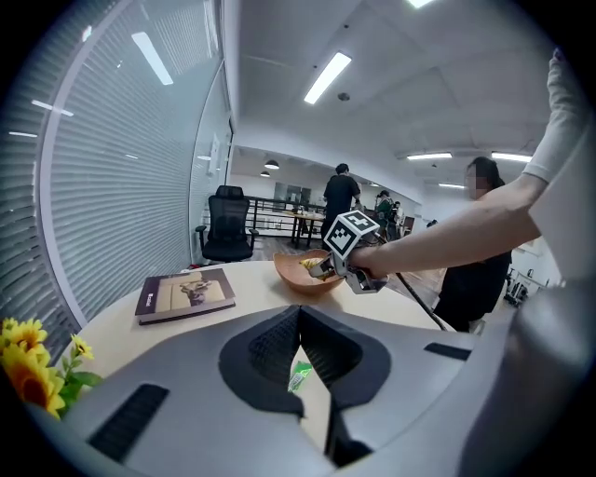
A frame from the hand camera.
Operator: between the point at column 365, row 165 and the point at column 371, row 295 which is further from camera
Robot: The point at column 365, row 165 is the farther one.
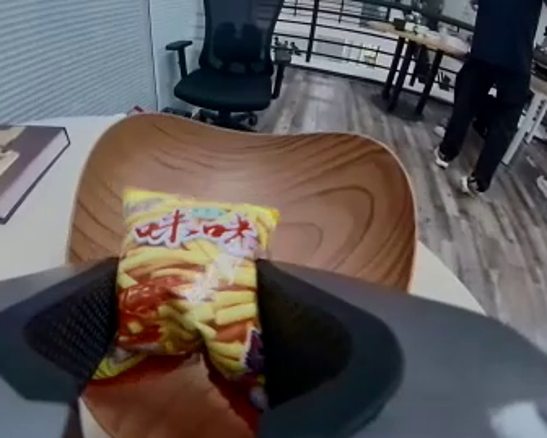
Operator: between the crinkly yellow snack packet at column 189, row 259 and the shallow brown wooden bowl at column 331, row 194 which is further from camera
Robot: The shallow brown wooden bowl is the farther one.
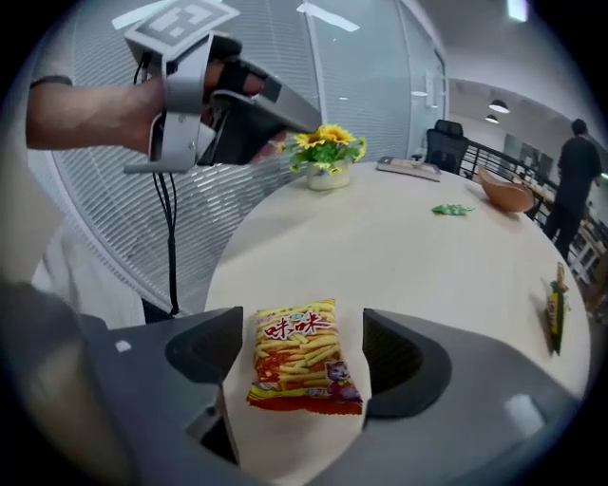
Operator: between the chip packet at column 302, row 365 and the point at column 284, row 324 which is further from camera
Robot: The point at column 284, row 324 is the farther one.
